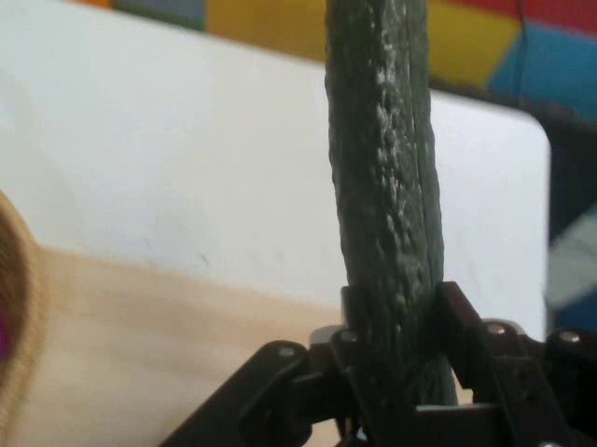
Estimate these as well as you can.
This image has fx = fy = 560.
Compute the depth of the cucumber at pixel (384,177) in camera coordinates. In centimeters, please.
about 16.1 cm
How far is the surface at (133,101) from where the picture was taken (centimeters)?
about 47.3 cm
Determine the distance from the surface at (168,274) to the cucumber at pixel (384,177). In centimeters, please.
about 28.6 cm
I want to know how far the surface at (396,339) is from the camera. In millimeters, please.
about 163 mm
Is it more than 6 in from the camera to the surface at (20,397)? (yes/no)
yes
